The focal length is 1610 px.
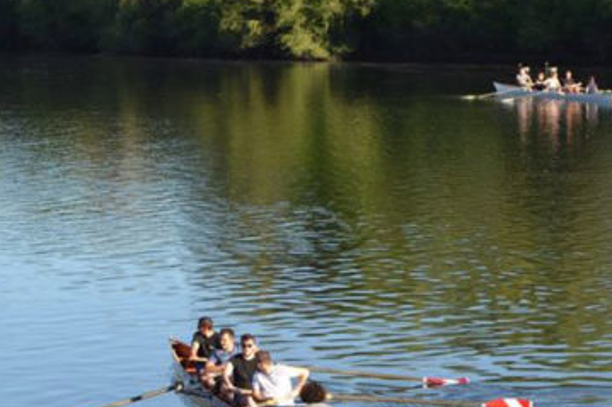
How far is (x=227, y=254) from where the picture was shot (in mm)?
40256

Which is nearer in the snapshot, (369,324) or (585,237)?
(369,324)

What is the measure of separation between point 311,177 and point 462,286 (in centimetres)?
1863

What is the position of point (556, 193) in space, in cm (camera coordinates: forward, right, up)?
(4882, 758, 30)

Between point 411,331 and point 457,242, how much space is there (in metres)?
9.79

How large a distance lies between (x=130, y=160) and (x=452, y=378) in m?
32.7

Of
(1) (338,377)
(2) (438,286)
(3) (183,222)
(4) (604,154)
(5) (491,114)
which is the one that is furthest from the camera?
(5) (491,114)

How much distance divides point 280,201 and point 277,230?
5315 mm

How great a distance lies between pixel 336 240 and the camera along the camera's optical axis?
4184cm

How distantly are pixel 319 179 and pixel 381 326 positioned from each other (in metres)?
21.6

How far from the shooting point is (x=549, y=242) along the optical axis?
4066 centimetres

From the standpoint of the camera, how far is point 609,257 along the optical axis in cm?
3836

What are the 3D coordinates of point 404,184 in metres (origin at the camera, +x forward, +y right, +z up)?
(51.16, 3.14, 0.59)

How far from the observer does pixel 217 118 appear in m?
72.8

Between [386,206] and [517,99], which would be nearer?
[386,206]

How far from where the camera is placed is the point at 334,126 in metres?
68.0

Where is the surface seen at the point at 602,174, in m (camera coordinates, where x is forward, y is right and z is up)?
(52.39, 9.62, 0.93)

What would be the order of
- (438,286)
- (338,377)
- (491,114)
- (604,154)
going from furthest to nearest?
1. (491,114)
2. (604,154)
3. (438,286)
4. (338,377)

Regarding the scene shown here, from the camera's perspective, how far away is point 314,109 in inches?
2973

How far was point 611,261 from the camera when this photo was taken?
3795 centimetres

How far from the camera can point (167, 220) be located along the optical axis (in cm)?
4574

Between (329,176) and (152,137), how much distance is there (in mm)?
13749

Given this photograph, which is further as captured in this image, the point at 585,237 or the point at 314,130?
the point at 314,130
